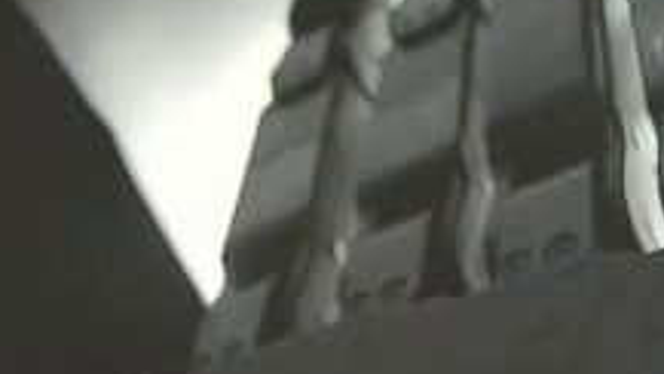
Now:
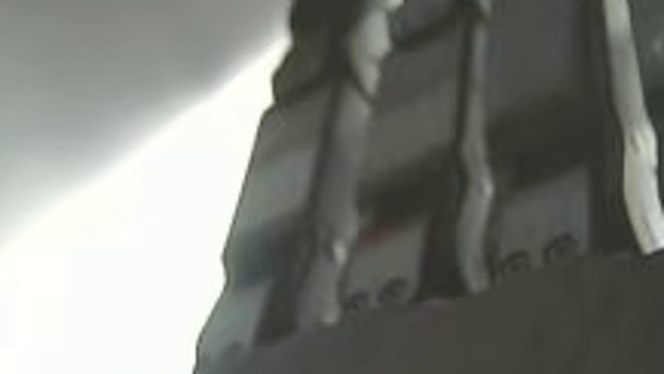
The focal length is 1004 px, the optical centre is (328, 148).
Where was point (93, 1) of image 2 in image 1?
out of view
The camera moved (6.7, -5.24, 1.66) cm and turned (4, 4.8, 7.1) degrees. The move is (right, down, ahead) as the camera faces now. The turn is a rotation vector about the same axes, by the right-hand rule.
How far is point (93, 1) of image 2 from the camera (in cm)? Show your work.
Match in image 1: out of view, so can't triangulate
Depth ≈ 41.2 cm
